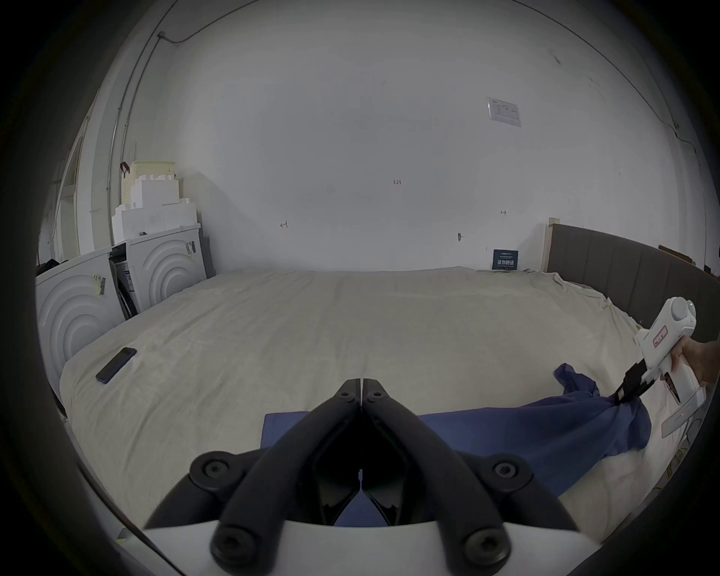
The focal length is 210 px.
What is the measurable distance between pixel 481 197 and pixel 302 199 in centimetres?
98.7

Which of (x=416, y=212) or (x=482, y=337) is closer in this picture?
(x=482, y=337)

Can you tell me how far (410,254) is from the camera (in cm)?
111.9

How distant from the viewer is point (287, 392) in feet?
1.08

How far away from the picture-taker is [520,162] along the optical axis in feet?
2.78

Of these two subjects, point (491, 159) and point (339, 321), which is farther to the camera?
point (491, 159)

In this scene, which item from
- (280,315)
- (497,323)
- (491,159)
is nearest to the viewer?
(497,323)

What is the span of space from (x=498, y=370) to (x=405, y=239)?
0.86 metres

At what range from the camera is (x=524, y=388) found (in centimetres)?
28.8

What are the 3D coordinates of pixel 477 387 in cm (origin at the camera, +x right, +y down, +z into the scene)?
(21.0, 17.7, 31.8)

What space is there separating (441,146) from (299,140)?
0.78 m

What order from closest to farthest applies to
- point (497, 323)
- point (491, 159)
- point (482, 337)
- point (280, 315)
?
point (482, 337) < point (497, 323) < point (280, 315) < point (491, 159)

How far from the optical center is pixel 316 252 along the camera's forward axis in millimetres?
1178

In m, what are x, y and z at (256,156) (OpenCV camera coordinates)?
(-0.628, -0.794, 1.020)

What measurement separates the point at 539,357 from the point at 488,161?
3.434 feet

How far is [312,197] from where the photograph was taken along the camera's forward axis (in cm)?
107.8

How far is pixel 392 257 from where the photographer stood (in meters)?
1.14

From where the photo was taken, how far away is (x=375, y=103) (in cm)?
85.7

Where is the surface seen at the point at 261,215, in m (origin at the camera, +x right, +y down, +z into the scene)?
(-0.592, -0.443, 1.140)

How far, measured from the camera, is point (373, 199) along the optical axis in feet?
3.44

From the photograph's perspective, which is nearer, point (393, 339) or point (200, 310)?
point (393, 339)

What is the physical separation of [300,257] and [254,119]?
954 mm

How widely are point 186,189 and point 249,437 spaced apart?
5.668ft
